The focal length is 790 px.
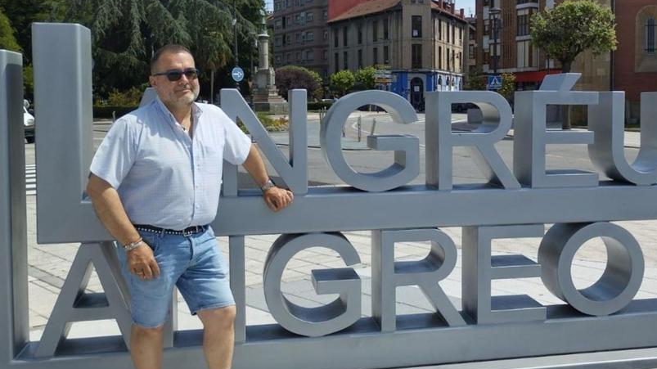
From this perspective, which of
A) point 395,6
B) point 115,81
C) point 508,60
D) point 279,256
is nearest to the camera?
point 279,256

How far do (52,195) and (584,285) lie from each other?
4.29 metres

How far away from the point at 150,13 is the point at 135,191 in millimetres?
37747

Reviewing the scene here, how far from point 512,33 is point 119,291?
172ft

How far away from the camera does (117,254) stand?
152 inches

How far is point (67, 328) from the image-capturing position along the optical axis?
167 inches

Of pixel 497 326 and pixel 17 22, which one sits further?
pixel 17 22

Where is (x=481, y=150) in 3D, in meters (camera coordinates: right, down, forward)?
(0.85, -0.19, 4.40)

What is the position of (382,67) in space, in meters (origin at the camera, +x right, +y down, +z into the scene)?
(4.58, -9.93, 67.39)

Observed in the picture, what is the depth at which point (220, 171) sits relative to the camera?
360 centimetres

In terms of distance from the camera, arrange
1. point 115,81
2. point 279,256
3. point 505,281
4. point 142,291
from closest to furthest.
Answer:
1. point 142,291
2. point 279,256
3. point 505,281
4. point 115,81

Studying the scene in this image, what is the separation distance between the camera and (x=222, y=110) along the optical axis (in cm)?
395

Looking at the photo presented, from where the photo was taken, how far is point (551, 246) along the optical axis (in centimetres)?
459

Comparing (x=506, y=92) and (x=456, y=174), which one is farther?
(x=506, y=92)

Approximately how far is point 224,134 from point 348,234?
5457 mm

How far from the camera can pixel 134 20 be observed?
3939cm

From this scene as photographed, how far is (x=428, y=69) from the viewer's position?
76165mm

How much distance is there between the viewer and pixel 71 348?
162 inches

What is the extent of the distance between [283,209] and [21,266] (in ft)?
4.50

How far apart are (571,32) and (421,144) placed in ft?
38.9

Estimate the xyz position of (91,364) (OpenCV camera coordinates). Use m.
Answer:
(-1.19, 0.91, 4.01)

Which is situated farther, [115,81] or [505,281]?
[115,81]

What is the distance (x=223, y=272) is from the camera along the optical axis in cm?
361
